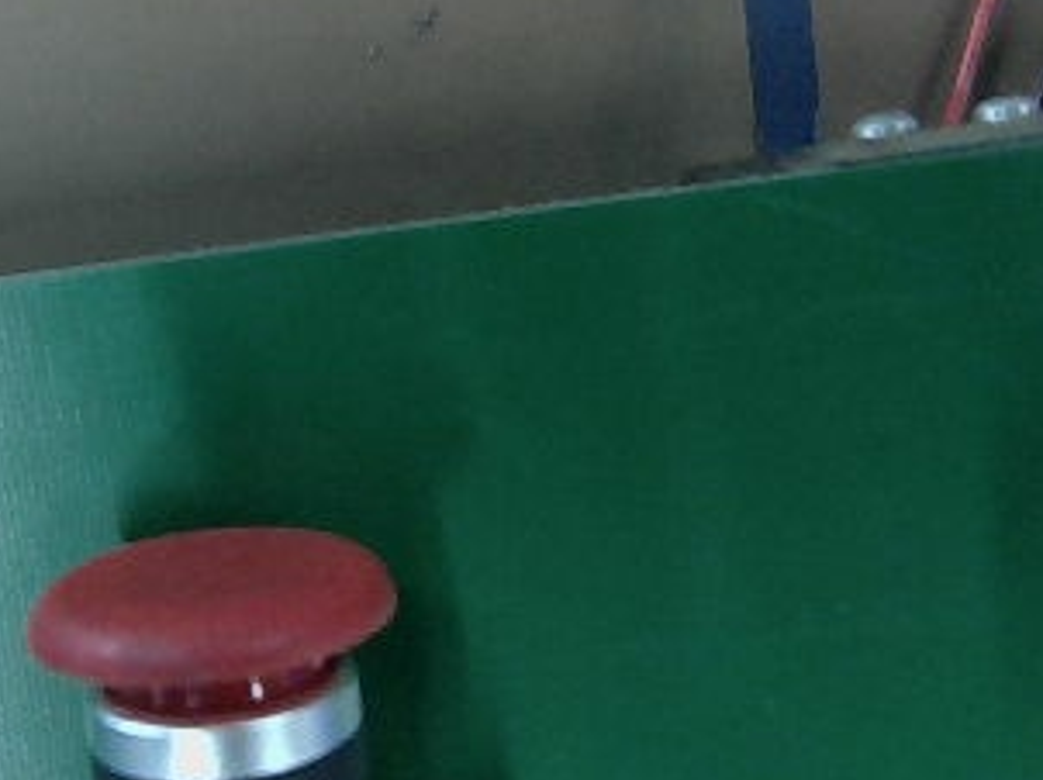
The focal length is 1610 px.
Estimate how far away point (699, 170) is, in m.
0.253
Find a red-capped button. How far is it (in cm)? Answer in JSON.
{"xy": [246, 602], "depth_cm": 17.5}
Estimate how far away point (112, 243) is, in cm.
26.0
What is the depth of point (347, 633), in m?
0.177
